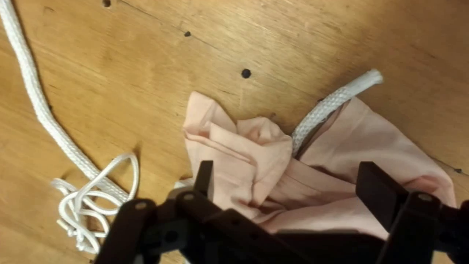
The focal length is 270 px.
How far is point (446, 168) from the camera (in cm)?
25.5
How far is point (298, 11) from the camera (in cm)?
24.7
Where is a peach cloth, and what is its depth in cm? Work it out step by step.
Pixel: (292, 193)
Edges: (189, 158), (444, 172)
Apparent size = sqrt((444 - 189)^2 + (172 - 158)^2) = 255 px
Actual size: about 23.0 cm
Depth = focal length * actual size / apparent size = 270 * 23.0 / 255 = 24.4 cm
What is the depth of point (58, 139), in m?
0.305
